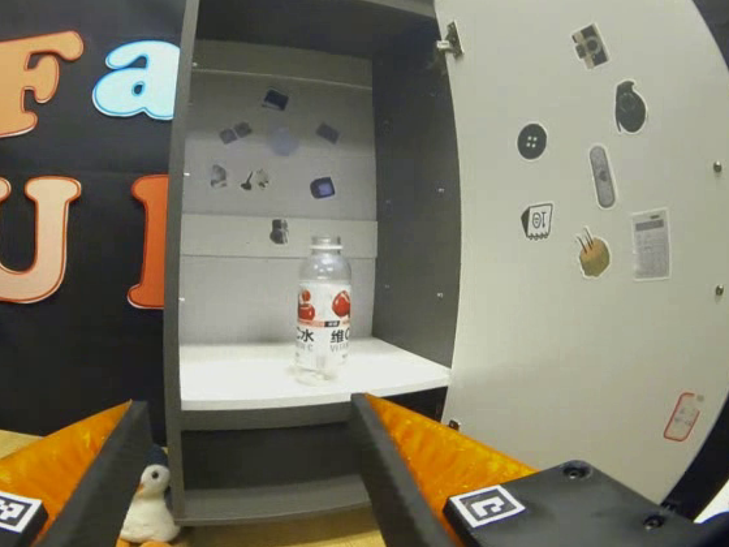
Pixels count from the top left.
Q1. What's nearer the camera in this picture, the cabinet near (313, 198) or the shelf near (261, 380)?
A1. The shelf.

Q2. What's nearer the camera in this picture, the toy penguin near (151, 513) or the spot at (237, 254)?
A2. The toy penguin near (151, 513).

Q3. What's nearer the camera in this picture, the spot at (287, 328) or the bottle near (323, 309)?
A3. The bottle near (323, 309).

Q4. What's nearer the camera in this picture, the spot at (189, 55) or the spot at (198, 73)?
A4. The spot at (189, 55).

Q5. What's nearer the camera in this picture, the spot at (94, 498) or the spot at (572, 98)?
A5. The spot at (94, 498).

